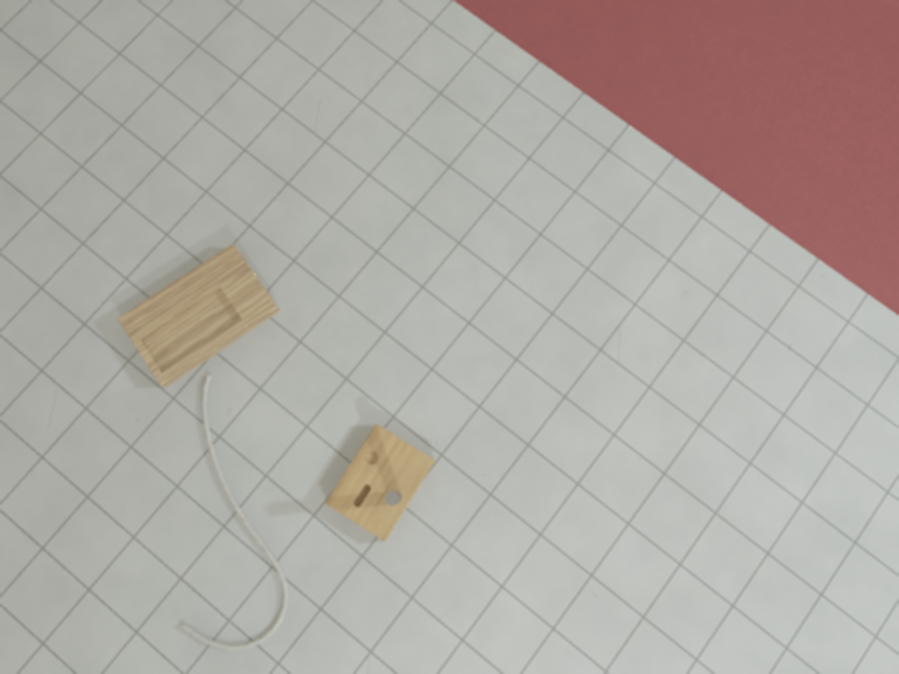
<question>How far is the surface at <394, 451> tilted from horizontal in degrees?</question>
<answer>0°.</answer>
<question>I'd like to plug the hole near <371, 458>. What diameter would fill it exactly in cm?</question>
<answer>1.0 cm.</answer>
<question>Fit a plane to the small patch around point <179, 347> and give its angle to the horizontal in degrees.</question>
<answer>0°.</answer>
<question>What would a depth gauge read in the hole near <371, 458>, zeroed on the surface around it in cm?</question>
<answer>0.4 cm.</answer>
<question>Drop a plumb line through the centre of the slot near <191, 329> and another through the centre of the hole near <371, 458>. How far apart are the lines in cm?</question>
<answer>17.4 cm.</answer>
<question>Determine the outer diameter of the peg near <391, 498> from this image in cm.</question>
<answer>1.0 cm.</answer>
